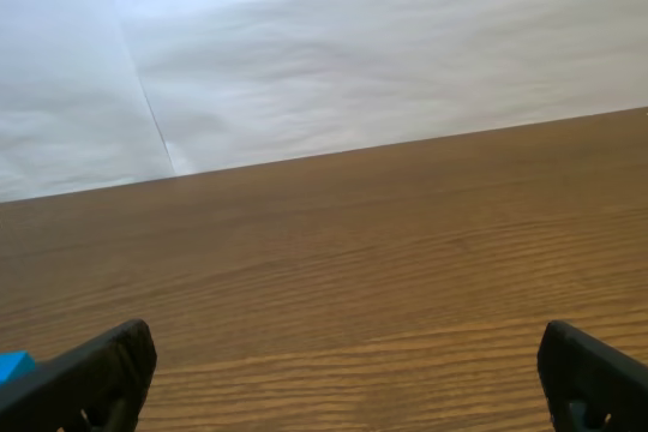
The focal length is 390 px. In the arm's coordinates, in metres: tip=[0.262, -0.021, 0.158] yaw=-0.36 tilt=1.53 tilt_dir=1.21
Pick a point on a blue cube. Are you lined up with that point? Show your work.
Blue cube: pixel (10, 365)
Spot straight below the gripper: below the picture
Offset right in the picture ~ -0.281 m
Offset up in the picture ~ 0.129 m
Picture right, in the arm's axes = (cos(yaw), sin(yaw)) = (cos(-0.36), sin(-0.36)) = (0.936, -0.352)
Picture up, in the arm's axes = (-sin(yaw), cos(yaw)) = (0.352, 0.936)
Move = offset right * picture right + offset up * picture up = -0.281 * (0.936, -0.352) + 0.129 * (0.352, 0.936) = (-0.218, 0.220) m
New position = tip + move = (0.262, -0.021) + (-0.218, 0.220) = (0.044, 0.199) m
Distance to move = sqrt((-0.218)**2 + 0.220**2) = 0.310 m
Lined up (within 0.02 m)? 0.310 >= 0.02, so no
